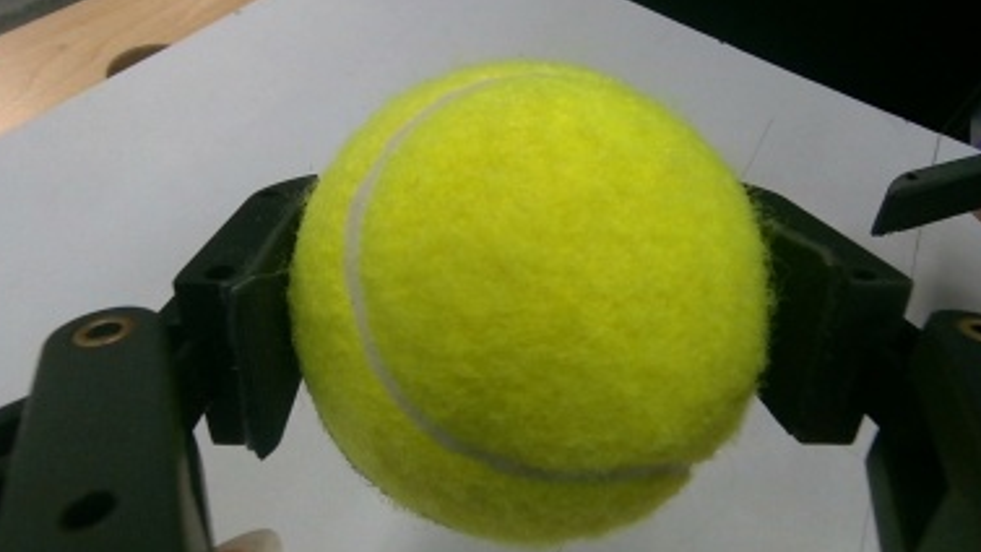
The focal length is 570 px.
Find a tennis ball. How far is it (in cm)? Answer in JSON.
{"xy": [529, 272], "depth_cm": 4.9}
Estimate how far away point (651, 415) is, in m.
0.05
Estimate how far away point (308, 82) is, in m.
0.31
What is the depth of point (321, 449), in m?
0.20
